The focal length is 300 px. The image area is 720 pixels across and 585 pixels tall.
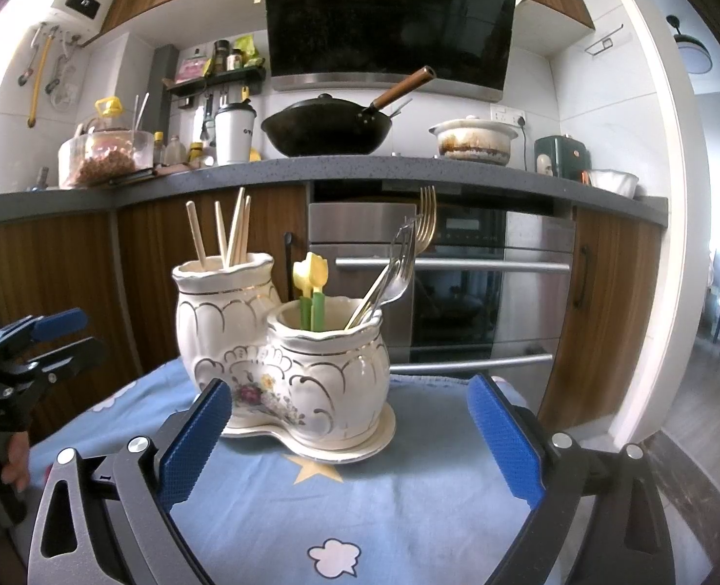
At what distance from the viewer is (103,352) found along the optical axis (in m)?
0.128

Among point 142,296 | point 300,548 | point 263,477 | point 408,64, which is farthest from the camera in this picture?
point 408,64

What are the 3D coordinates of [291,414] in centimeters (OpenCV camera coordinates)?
(-4.6, 8.3, 18.9)

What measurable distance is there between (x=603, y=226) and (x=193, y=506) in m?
0.881

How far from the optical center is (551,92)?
941 millimetres

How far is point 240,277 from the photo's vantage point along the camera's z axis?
19.4 cm

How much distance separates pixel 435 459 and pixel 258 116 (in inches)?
47.29

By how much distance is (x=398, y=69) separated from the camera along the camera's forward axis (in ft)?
2.861

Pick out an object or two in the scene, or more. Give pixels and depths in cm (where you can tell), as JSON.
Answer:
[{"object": "clay pot", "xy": [473, 140], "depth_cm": 70.2}, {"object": "clear tub", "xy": [107, 157]}, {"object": "grey counter", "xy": [351, 167], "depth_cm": 49.0}, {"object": "steel oven", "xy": [449, 287], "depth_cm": 57.9}, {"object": "white ceramic double-pot utensil holder", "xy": [302, 365], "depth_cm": 18.0}, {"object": "spoon", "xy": [395, 267], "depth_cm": 21.8}]

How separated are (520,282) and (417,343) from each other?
25.8 centimetres

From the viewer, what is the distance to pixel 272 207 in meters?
0.530

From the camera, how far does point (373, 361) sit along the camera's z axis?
196 mm

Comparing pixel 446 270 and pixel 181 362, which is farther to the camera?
pixel 446 270

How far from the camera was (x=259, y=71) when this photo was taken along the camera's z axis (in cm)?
85.1

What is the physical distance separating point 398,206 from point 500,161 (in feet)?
1.393

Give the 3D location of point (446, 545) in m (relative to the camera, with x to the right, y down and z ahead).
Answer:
(0.055, 0.156, 0.131)

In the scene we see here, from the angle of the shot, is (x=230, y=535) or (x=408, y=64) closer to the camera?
(x=230, y=535)

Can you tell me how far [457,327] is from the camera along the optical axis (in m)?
0.601
